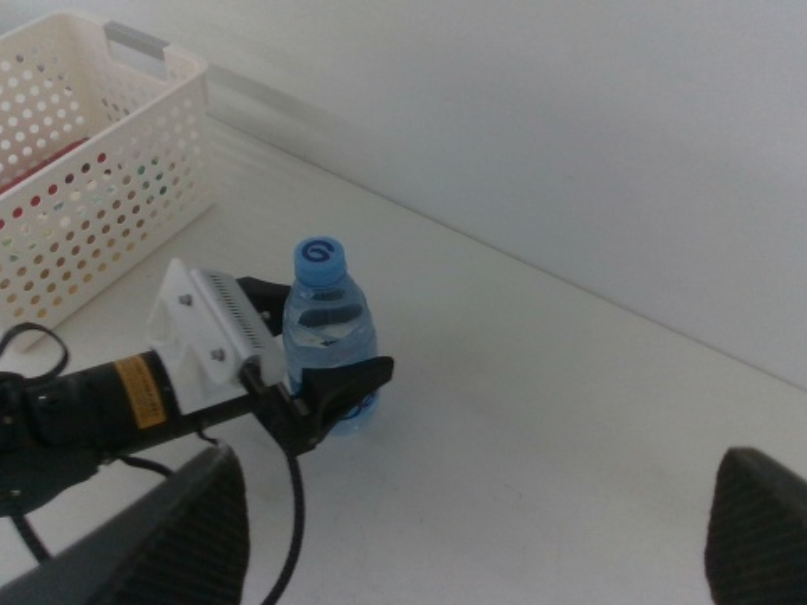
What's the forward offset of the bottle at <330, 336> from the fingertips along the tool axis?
I'd say 13.7 inches.

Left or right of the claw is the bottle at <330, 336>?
I'd say left.

